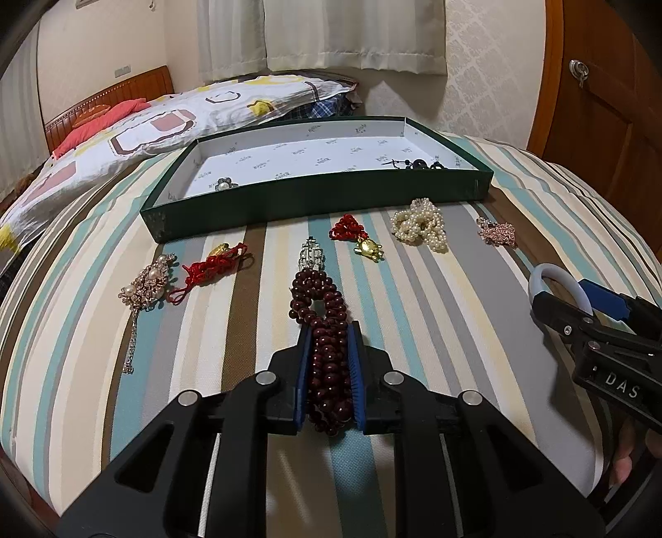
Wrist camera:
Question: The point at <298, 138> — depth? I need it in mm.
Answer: 343 mm

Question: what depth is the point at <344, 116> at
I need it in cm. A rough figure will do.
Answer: 34 cm

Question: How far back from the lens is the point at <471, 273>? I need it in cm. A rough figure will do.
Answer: 16 cm

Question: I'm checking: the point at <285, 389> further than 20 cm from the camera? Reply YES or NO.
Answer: NO

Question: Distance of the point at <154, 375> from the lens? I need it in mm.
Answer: 108 mm

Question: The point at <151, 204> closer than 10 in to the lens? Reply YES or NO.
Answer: YES

